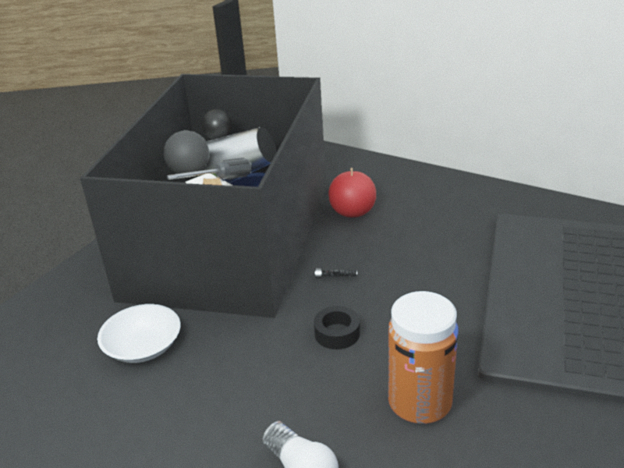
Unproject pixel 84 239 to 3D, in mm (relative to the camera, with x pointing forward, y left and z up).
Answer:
(2478, 807, -21)

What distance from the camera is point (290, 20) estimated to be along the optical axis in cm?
119.4

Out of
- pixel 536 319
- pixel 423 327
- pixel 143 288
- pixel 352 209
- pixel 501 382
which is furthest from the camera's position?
pixel 352 209

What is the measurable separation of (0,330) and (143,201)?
241 mm

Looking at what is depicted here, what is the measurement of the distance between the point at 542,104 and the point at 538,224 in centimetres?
23.1

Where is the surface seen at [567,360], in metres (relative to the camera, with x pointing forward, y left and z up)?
(0.697, -0.255, -0.127)

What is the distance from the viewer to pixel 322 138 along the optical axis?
3.231 ft

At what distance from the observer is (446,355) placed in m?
0.609

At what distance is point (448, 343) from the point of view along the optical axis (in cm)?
60.4

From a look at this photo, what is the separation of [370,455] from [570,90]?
0.638m

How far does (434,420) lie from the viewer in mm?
650

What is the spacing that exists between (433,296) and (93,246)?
509 millimetres

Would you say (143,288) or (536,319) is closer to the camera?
(536,319)

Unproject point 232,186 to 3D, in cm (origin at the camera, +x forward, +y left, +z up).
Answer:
(70.8, 8.0, 4.8)

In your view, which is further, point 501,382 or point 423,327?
point 501,382

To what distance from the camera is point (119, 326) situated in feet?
2.551

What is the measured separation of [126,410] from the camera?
2.269ft

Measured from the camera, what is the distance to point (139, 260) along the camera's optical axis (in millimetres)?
789

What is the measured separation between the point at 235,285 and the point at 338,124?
0.553m

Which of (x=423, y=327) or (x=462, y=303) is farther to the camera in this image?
(x=462, y=303)

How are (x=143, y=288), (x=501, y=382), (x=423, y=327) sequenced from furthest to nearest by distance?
1. (x=143, y=288)
2. (x=501, y=382)
3. (x=423, y=327)

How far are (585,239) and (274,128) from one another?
44.3 cm

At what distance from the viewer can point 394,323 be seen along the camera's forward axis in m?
0.611
